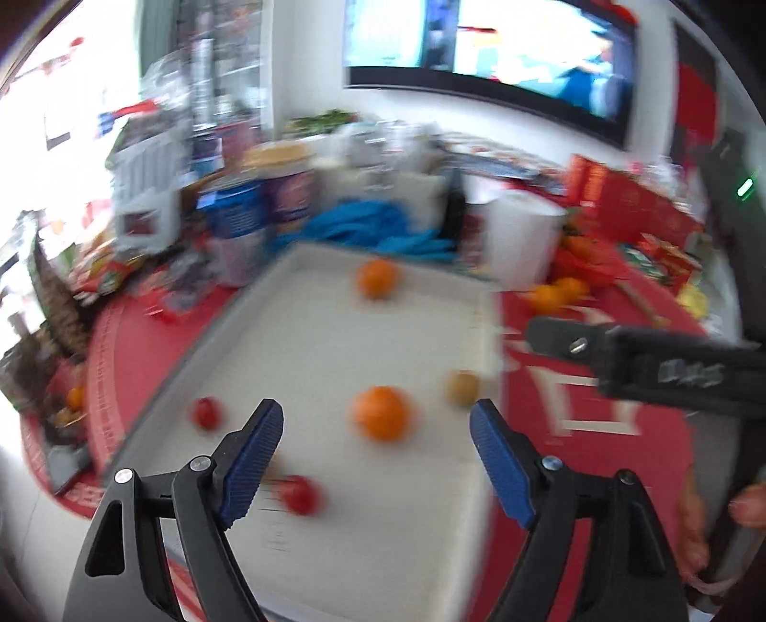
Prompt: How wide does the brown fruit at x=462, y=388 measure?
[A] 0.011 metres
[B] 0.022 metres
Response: B

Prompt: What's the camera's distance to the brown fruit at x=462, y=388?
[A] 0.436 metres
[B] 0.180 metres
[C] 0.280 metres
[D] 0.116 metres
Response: B

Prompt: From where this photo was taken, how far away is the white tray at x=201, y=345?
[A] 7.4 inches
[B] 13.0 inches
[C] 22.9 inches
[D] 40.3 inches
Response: A

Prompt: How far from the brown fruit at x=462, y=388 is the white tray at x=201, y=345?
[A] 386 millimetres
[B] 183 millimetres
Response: B

